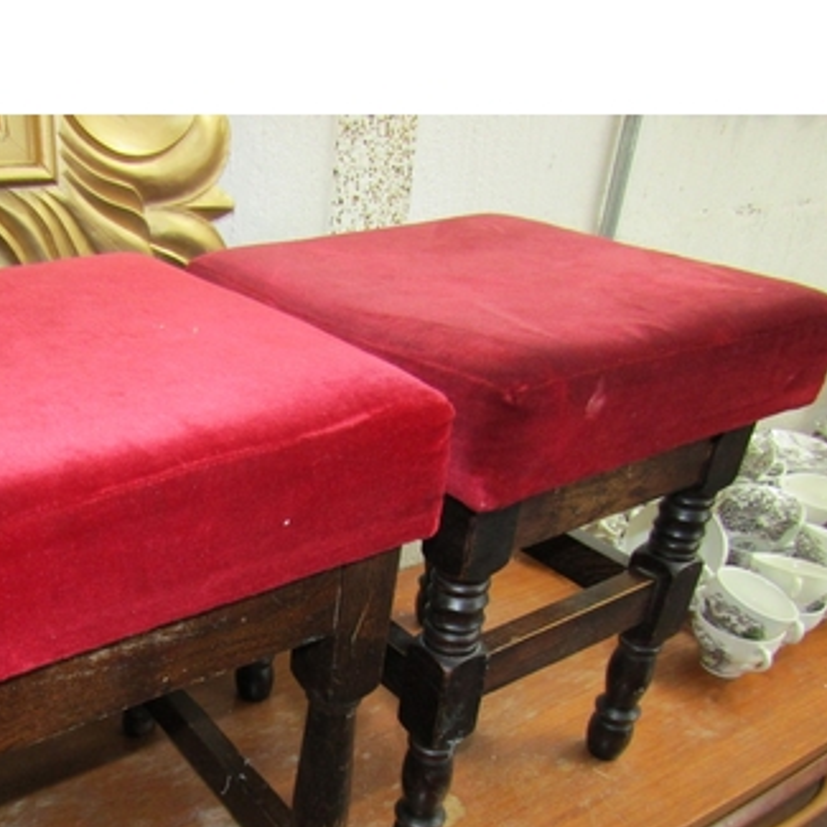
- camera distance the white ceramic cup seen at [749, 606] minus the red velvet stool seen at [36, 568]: 0.500 metres
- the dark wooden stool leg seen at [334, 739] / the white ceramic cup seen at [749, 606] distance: 0.497 metres
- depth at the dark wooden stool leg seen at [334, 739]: 0.762 metres
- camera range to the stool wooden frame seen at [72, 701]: 0.633 metres
